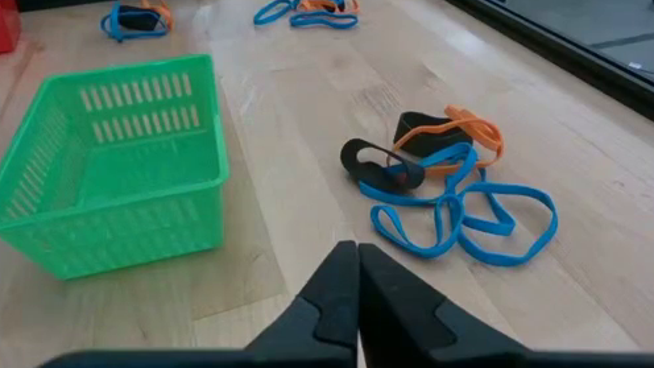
How far back from the lens is the surface at (491, 265) (millimeters)? Answer in JSON.
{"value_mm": 226}

How far back from the lens is the surface at (591, 161) (millimeters)? Answer in JSON.
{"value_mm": 289}

How far back from the lens is the surface at (404, 50) (millimeters)? Answer in JSON.
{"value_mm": 434}

How far back from the lens is the surface at (128, 267) (millimeters)? Answer in JSON.
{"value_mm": 232}

How far back from the lens is the surface at (178, 90) (millimeters)? Answer in JSON.
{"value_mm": 309}

How far back from the lens is the surface at (15, 220) (millimeters)? Answer in JSON.
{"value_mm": 185}

